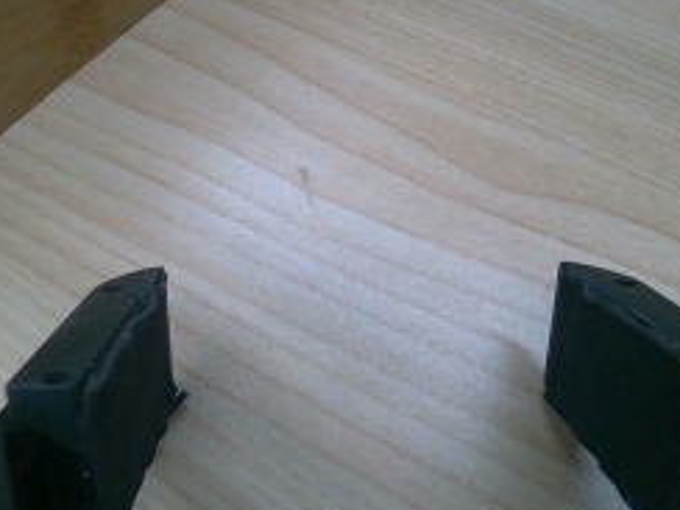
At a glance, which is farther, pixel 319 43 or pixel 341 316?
pixel 319 43

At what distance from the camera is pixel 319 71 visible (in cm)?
14.5

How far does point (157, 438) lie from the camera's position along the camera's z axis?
0.088 meters

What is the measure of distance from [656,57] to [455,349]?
95 mm

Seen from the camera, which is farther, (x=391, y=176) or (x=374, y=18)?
(x=374, y=18)

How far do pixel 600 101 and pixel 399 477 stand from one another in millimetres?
98

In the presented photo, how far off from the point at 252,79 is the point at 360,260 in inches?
2.17

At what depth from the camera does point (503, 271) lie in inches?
4.66

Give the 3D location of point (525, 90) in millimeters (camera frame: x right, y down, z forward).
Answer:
(43, -38, 144)

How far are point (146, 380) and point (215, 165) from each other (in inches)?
2.52

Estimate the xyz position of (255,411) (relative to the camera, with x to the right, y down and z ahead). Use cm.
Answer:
(-1.5, 2.7, 10.2)

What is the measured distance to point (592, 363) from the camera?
0.081 metres

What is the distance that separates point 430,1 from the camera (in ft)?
0.524

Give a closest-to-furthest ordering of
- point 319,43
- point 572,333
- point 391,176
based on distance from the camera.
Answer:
point 572,333
point 391,176
point 319,43

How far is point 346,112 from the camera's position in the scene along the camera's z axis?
139 millimetres

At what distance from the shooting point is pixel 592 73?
0.484 ft

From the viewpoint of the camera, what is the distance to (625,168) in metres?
0.133

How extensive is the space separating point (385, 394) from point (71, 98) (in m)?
0.099

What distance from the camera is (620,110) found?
141mm

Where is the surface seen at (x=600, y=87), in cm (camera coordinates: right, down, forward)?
(6.1, -3.9, 14.5)

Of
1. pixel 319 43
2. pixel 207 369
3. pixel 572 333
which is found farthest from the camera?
pixel 319 43

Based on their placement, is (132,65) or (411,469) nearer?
(411,469)

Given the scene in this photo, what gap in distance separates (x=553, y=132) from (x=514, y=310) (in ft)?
0.154
